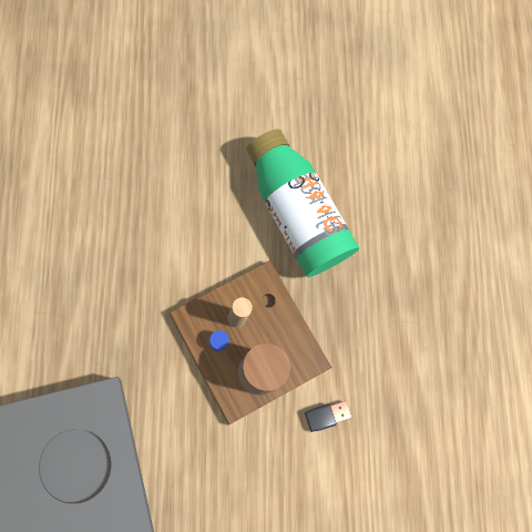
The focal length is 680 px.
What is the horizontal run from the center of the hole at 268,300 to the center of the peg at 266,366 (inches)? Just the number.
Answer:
2
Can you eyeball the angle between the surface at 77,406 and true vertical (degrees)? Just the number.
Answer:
90
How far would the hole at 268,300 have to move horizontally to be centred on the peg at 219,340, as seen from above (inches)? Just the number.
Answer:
2
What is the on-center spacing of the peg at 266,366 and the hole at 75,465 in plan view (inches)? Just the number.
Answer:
5
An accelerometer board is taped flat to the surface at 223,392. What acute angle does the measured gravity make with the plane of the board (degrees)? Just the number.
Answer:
90
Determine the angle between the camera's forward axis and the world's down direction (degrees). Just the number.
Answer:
16
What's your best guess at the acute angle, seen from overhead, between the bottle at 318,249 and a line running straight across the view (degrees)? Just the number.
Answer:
62
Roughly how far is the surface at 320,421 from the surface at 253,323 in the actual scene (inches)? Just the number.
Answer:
3
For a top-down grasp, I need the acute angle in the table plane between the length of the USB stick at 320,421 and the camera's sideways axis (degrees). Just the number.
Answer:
18
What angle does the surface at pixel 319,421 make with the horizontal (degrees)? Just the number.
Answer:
2
